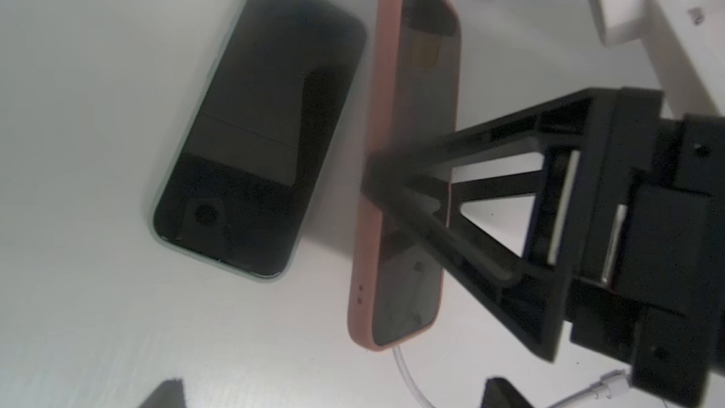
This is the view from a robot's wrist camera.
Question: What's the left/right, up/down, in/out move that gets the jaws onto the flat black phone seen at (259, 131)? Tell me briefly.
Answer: Travel 3.7 centimetres to the left, 0.2 centimetres up and 13.7 centimetres forward.

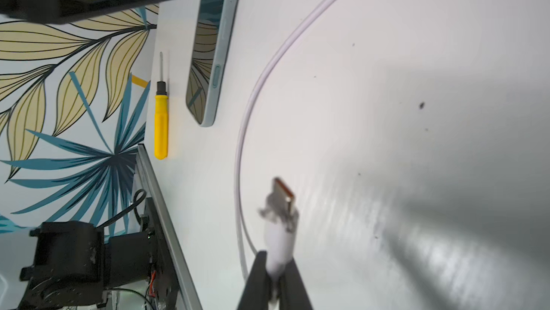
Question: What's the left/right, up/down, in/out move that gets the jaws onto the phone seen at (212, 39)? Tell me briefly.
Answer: Travel 5.8 centimetres to the left, 4.6 centimetres up and 17.6 centimetres forward.

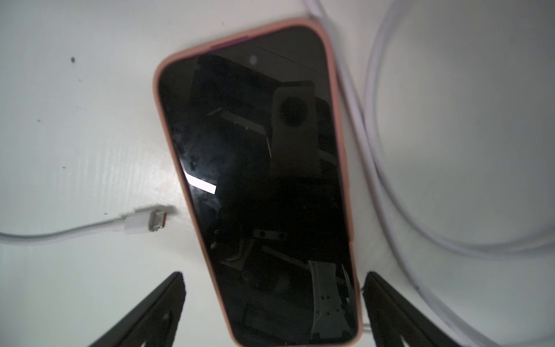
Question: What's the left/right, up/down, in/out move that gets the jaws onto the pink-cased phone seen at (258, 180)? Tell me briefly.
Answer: Travel 0.7 centimetres to the left, 4.5 centimetres up and 1.5 centimetres forward.

